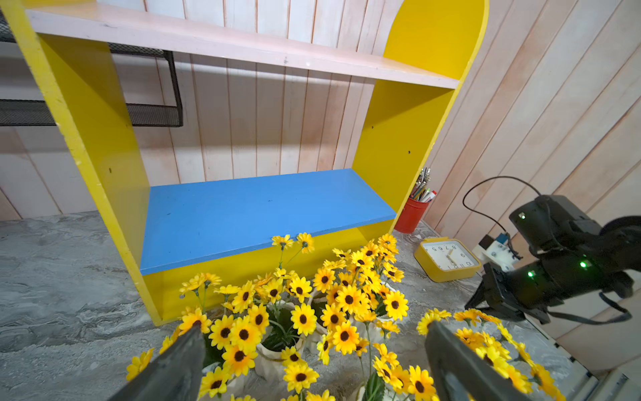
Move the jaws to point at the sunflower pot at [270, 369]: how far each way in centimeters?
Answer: 6 cm to the left, 26 cm down
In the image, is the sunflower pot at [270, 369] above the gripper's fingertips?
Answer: no
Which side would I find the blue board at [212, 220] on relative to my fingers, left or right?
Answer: left
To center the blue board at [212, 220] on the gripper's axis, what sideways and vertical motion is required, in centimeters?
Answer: 18 cm to the left, 11 cm down
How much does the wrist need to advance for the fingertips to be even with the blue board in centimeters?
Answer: 28 cm
